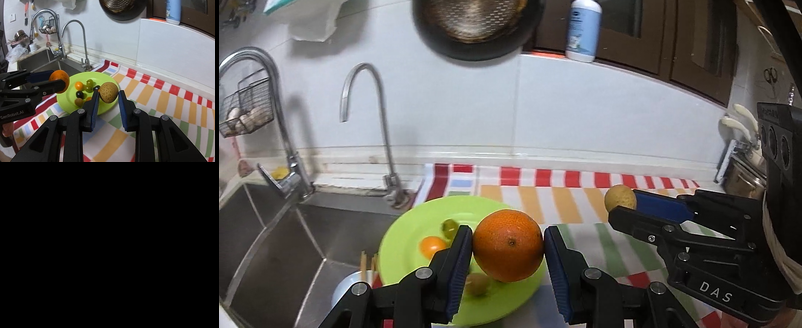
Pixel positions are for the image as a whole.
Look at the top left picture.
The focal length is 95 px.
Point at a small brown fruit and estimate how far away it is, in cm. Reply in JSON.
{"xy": [109, 92], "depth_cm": 11.2}
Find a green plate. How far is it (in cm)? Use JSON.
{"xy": [64, 100], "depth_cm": 27.4}
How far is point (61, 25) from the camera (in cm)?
65.3
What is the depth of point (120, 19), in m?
0.356
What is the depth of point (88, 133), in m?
0.195
